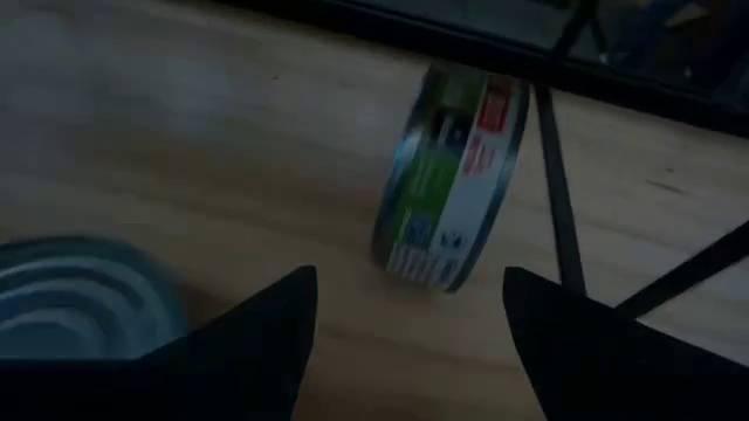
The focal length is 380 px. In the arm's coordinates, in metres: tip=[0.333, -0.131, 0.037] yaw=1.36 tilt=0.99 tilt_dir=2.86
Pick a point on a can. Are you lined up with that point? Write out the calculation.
Can: at (451, 176)
Going straight down, the gripper lands at: (388, 336)
Error right in the image ≈ 0.009 m
Error up in the image ≈ 0.025 m
Image right, in the arm's axes = (cos(yaw), sin(yaw)) = (cos(1.36), sin(1.36)) = (0.209, 0.978)
Image up, in the arm's axes = (-sin(yaw), cos(yaw)) = (-0.978, 0.209)
Move = error right × image right + error up × image up = 0.009 × (0.209, 0.978) + 0.025 × (-0.978, 0.209) = (-0.023, 0.014) m
New position = tip + move = (0.333, -0.131) + (-0.023, 0.014) = (0.310, -0.117) m
Distance to move = √((-0.023)² + 0.014²) = 0.027 m
Lined up (within 0.02 m)? 0.027 ≥ 0.02, so no
